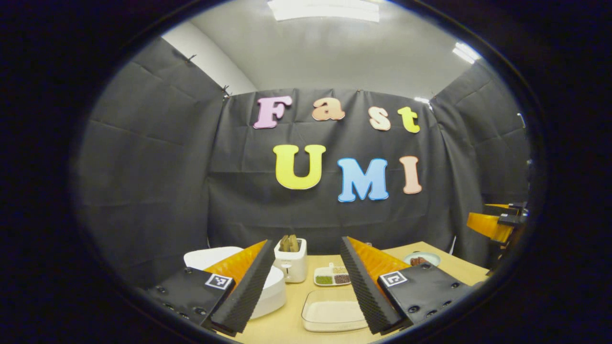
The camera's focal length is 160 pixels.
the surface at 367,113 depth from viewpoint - 1.043 m
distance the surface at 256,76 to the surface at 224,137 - 2.270 m
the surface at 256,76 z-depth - 2.384 m
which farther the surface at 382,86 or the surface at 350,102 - The surface at 382,86
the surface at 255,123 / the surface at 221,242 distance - 1.102 m
